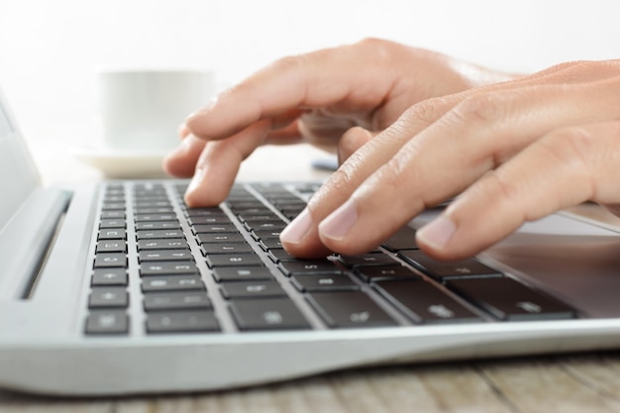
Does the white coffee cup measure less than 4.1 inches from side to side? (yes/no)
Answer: Yes.
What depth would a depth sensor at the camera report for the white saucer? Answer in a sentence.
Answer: I'd say 27.4 inches.
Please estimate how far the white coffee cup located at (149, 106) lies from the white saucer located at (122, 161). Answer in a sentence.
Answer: They're about 2.3 inches apart.
